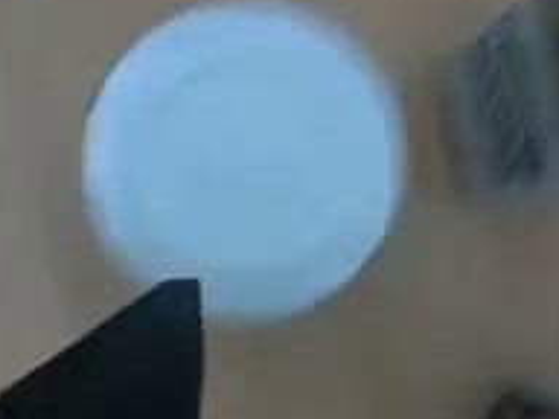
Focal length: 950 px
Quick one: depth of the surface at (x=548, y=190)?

Around 0.195m.

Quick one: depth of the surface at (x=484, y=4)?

Around 0.249m.

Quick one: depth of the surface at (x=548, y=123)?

Around 0.184m.

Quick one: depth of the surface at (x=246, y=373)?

Around 0.241m.

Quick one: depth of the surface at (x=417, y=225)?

Around 0.245m.

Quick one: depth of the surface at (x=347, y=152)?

Around 0.137m.

